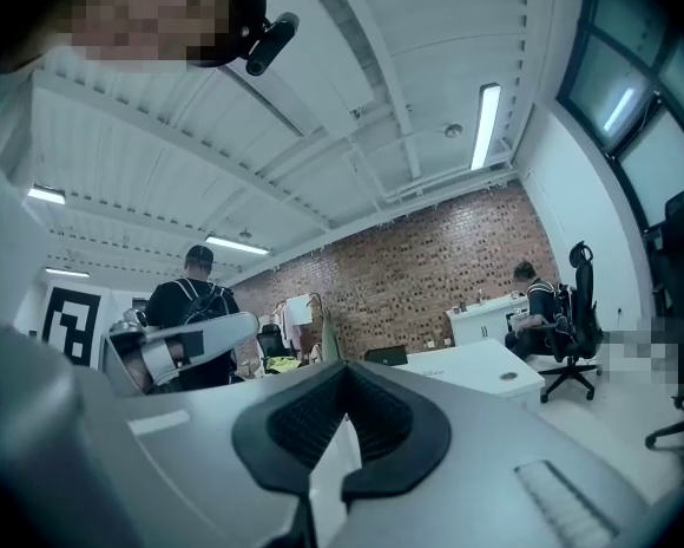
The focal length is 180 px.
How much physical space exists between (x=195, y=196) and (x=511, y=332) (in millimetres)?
4088

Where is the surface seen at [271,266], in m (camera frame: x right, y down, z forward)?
(-1.611, -0.176, 3.950)

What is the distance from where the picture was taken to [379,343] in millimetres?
2645

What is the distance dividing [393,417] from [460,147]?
2.913 metres

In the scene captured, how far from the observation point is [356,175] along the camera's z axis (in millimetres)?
1817

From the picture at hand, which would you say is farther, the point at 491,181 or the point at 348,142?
the point at 491,181

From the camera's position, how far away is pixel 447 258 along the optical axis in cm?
231.0

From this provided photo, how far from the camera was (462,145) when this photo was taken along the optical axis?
69.91 inches

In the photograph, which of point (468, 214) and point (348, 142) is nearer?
point (348, 142)

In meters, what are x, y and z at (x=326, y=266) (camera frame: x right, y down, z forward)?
(-0.294, -0.142, 3.265)

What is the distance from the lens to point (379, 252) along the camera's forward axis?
2814mm

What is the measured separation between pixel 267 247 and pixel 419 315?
11.086 feet

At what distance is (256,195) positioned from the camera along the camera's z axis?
7.364 feet

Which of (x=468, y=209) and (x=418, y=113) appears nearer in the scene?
(x=418, y=113)

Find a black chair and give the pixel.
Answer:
(584, 312)

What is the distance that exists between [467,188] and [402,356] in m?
2.636

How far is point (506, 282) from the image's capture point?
1.886m

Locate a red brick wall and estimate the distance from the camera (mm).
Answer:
[442,273], 2322 mm

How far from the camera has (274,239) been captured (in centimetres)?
356.7
